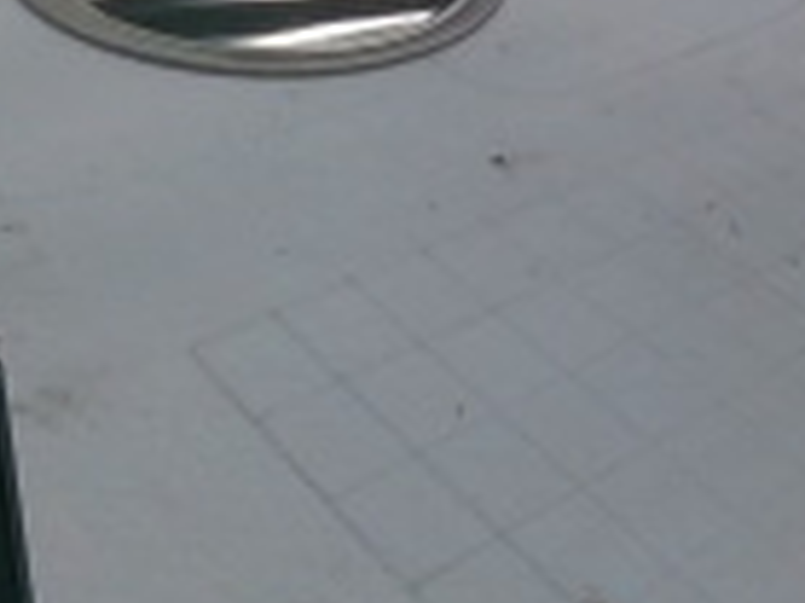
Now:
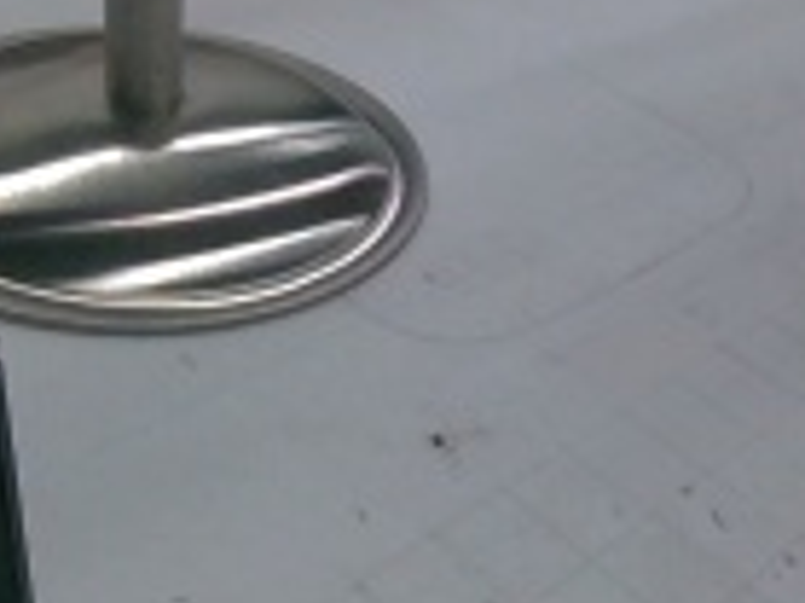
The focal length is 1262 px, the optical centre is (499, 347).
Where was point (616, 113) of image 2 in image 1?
out of view
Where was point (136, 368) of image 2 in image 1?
[252, 99]
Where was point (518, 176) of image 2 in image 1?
out of view
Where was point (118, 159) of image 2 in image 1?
out of view
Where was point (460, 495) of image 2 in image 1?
[515, 199]
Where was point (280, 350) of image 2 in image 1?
[372, 93]
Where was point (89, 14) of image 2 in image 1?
out of view
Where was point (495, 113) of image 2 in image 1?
out of view
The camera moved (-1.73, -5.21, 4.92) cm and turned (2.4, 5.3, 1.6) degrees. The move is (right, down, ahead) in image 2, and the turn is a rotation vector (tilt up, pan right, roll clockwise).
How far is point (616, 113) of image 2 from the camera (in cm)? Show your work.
Match in image 1: out of view, so can't triangulate
Depth by eye ≈ 39.9 cm
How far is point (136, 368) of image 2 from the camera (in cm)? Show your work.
Match in image 1: (252, 99)
Lens distortion: small
Corrected for the turn = (252, 99) rotated by (-2.4, -5.3, -1.6) degrees = (124, 157)
Disparity in y = 157 - 368 = -211 px
Pixels from centre = 157 - 347 = -190 px
Depth = (focal length × move down - pixels from centre × move ahead) / disparity = (1262 × (-5.21) - (-190) × 4.92) / (-211) = (-6575.02 - (-934.8)) / (-211) = -5640.22 / (-211) = 26.7 cm
